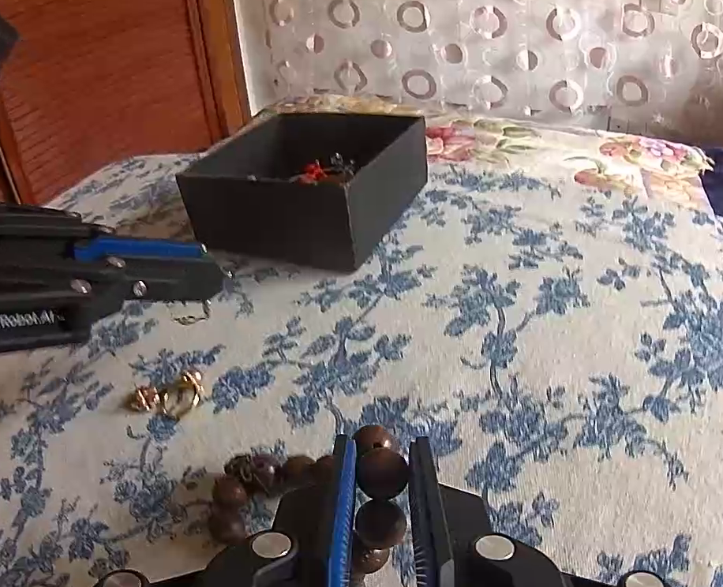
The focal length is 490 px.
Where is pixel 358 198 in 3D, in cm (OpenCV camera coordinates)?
(-0.2, -5.2, 26.3)

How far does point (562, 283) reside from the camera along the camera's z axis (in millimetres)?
255

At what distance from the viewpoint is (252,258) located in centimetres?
31.0

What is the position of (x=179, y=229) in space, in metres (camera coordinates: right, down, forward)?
(-0.142, -0.052, 0.359)

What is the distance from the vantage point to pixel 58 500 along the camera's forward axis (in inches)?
6.83

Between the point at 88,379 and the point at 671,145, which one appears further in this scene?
the point at 671,145

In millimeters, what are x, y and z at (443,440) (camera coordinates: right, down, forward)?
(32, 58, 185)

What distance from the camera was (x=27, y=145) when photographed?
2.723 feet

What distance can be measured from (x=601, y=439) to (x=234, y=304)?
0.203 m

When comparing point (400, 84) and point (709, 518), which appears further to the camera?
point (400, 84)

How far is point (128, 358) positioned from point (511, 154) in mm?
1082

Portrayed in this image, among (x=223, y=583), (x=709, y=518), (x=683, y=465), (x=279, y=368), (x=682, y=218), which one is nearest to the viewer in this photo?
(x=223, y=583)

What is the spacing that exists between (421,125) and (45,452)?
307mm

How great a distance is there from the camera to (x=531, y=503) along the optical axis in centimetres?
15.7

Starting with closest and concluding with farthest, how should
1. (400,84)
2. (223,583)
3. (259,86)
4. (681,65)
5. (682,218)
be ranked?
(223,583) < (682,218) < (681,65) < (400,84) < (259,86)

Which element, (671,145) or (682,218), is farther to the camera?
(671,145)

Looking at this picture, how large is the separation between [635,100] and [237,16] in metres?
1.891

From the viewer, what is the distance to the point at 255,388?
0.718ft

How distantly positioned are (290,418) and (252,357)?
4.6 cm

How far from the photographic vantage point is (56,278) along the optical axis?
0.129 m

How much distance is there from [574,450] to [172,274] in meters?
0.170

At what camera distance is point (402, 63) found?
6.601 ft

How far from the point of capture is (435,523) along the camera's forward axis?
78 millimetres
